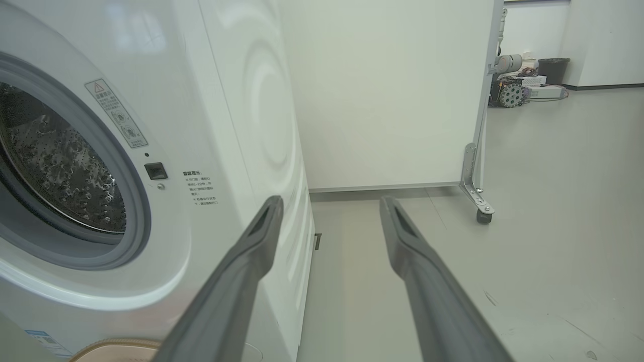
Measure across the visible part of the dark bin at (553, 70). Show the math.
Physical size ≈ 28.0 cm
Edges: (537, 70), (565, 71)
Size in pixels = √((565 − 537)² + (71 − 70)²) = 28 px
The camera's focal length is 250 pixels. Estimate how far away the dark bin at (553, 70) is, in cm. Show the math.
Depth = focal length × physical size ÷ size in pixels = 250 × 28.0 ÷ 28 = 250.0 cm
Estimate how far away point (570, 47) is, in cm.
222.3
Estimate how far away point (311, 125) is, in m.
0.869
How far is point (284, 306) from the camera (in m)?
0.448
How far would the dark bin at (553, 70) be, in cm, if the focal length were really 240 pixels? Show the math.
Depth = focal length × physical size ÷ size in pixels = 240 × 28.0 ÷ 28 = 240.0 cm
